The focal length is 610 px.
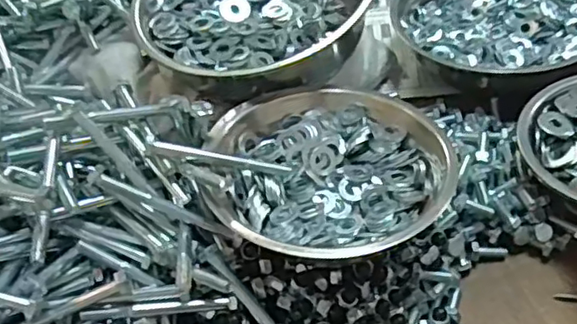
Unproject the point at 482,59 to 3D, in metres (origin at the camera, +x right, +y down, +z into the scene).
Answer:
(0.199, -0.102, 0.626)

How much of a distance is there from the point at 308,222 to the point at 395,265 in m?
0.082

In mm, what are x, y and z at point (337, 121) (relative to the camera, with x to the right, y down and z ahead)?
(42, -31, 508)

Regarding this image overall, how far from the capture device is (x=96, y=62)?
0.640m

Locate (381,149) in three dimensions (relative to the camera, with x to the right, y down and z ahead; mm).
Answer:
(77, -8, 495)

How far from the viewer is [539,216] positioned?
495 mm

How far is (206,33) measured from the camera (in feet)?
1.878

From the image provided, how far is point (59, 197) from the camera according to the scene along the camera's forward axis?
43.7cm

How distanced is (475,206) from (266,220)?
18.1 cm

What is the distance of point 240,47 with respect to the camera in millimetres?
561

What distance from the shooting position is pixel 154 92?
23.65 inches

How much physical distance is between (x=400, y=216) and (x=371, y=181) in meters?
0.041

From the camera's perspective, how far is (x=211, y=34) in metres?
0.571

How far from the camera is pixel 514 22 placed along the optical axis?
2.206ft

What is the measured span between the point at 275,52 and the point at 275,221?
0.192 meters

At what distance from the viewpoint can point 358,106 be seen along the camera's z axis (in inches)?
20.39
